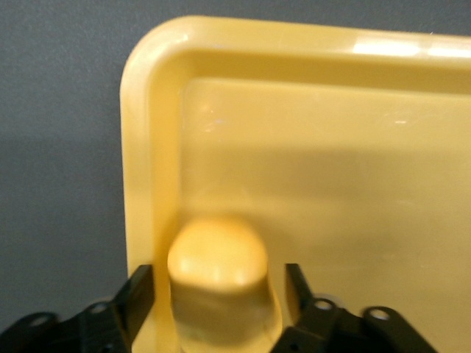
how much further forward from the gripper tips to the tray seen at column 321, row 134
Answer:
18 mm forward.
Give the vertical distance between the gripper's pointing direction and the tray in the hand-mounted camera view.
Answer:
Target offset 89 mm up.
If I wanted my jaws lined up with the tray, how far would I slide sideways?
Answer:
I'd say 61 mm to the right.
